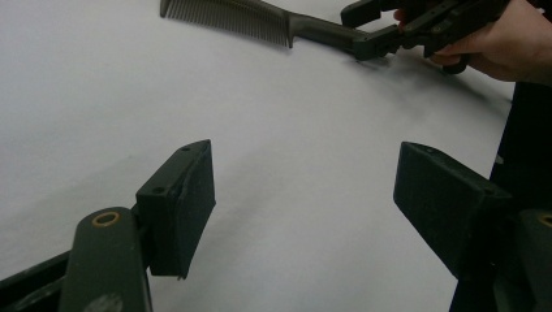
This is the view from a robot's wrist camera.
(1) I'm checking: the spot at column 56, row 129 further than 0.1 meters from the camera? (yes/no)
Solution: Yes
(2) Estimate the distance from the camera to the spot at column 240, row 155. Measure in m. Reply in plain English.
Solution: The camera sees the spot at column 240, row 155 at a depth of 0.172 meters.
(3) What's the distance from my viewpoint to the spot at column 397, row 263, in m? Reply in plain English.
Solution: The z-distance from the camera to the spot at column 397, row 263 is 0.173 meters.
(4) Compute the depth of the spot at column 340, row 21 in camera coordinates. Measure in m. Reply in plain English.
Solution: The camera sees the spot at column 340, row 21 at a depth of 0.313 meters.
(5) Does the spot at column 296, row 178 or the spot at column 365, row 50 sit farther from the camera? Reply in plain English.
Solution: Ranking the spot at column 296, row 178 and the spot at column 365, row 50 by depth, the farther comes out as the spot at column 365, row 50.
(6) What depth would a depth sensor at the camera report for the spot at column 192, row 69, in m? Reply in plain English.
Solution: Seen from the camera, the spot at column 192, row 69 lies at a depth of 0.194 meters.
